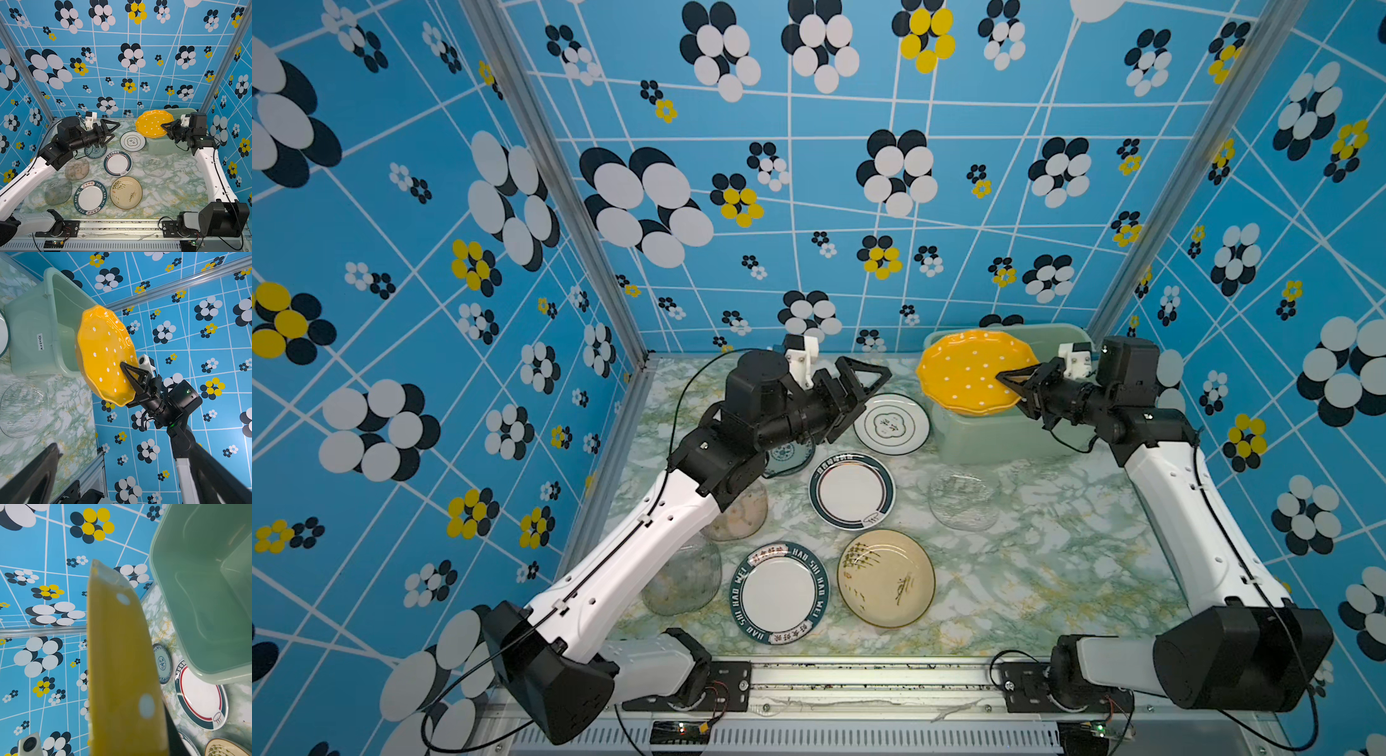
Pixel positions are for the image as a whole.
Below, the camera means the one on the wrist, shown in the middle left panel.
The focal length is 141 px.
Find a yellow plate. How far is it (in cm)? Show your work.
Position in the image: (102, 350)
Edges: (84, 311), (128, 402)
Apparent size = √((128 − 84)² + (402 − 311)²) = 101 px
Actual size ≈ 19.2 cm
Distance from the camera = focal length × actual size / apparent size = 141 × 19.2 / 101 = 26.8 cm
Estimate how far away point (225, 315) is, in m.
0.622
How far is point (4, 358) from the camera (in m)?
0.382
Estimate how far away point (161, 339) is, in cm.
71.6
